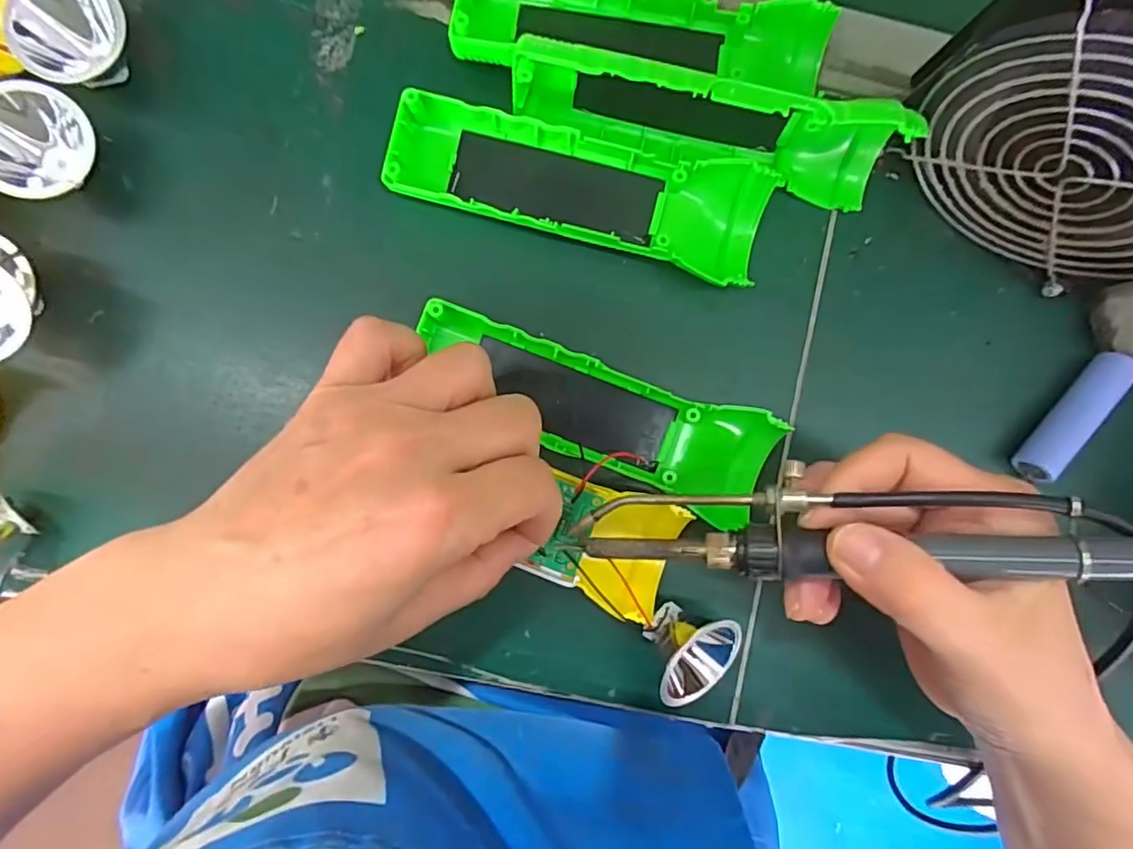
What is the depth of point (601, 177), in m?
0.24
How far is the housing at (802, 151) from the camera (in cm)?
24.1
